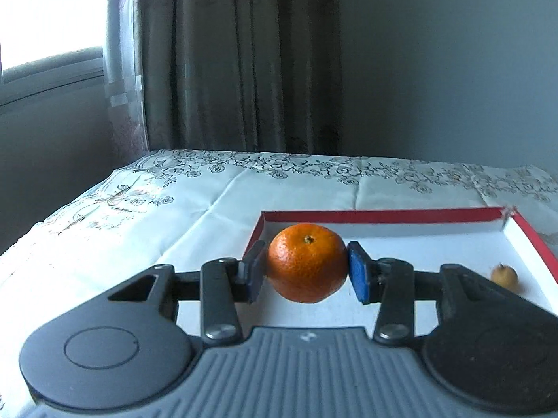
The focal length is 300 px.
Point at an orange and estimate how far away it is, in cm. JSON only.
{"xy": [308, 268], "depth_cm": 11.6}
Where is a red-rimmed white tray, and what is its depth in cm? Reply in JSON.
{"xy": [484, 238], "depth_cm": 31.5}
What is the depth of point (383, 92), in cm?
113.2
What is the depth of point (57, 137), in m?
0.57
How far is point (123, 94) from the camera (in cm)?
62.7
